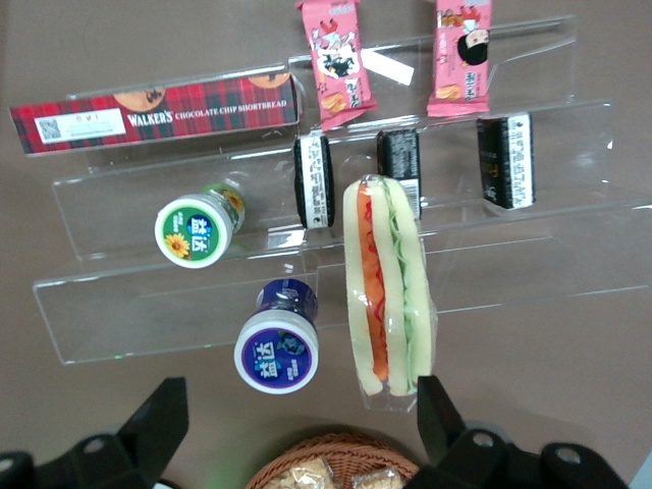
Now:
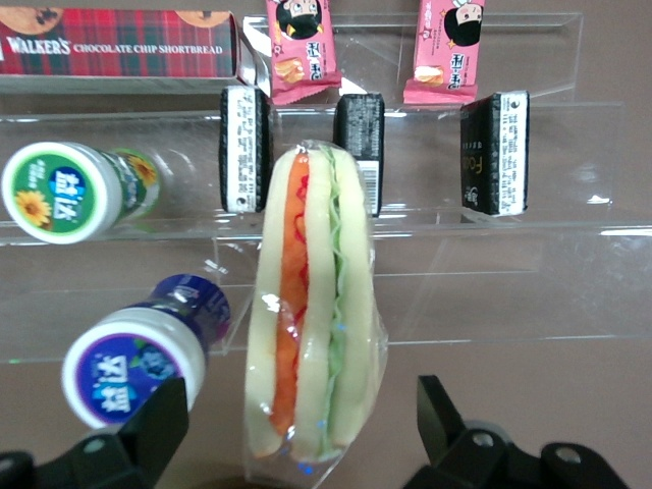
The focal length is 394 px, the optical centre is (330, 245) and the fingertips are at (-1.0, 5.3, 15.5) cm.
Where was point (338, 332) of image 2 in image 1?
[409, 313]
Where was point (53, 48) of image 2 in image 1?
[160, 118]
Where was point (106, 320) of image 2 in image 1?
[256, 320]
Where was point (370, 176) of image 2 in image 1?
[412, 191]
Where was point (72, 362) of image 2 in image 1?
[240, 348]
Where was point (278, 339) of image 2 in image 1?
[369, 321]
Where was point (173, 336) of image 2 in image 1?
[300, 326]
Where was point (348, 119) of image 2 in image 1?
[392, 151]
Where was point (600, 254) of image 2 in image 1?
[596, 229]
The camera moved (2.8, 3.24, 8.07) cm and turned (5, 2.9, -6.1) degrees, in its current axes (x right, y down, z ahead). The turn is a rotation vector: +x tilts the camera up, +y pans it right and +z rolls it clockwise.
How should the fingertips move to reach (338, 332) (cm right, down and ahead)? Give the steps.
Match in image 1: (409, 313)
Lens distortion: small
With the camera's turn undone = (409, 313) rotated by (-5, -2.9, 6.1) degrees = (380, 355)
Parallax in x = 380 - 338 = 42 px
Pixels from centre = 380 - 330 = 50 px
Depth = (focal length * move right - pixels from centre * move ahead) / parallax = (394 * 2.8 - 50 * 8.07) / 42 = (1103.2 - 403.5) / 42 = 699.7 / 42 = 16.7 cm
Right of the camera = (x - centre x) * depth / focal length = (338 - 330) * 16.7 / 394 = 0.3 cm
Down from the camera = (y - centre y) * depth / focal length = (332 - 245) * 16.7 / 394 = 3.7 cm
Offset = (right, down, depth) - fingertips = (0.3, 3.7, 16.7) - (-1.0, 5.3, 15.5) = (1.3, -1.6, 1.2) cm
Between the fingers? maybe
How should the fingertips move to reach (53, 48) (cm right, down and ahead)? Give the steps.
Match in image 1: (160, 118)
Lens distortion: small
With the camera's turn undone = (160, 118) rotated by (-5, -2.9, 6.1) degrees = (153, 134)
Parallax in x = 153 - 53 = 100 px
Pixels from centre = 153 - 330 = -177 px
Depth = (focal length * move right - pixels from centre * move ahead) / parallax = (394 * 2.8 - (-177) * 8.07) / 100 = (1103.2 - (-1428.39)) / 100 = 2531.59 / 100 = 25.3 cm
Right of the camera ~ -18.0 cm
Down from the camera ~ -12.8 cm
Offset = (right, down, depth) - fingertips = (-18.0, -12.8, 25.3) - (-1.0, 5.3, 15.5) = (-17.0, -18.1, 9.8) cm
Between the fingers? no
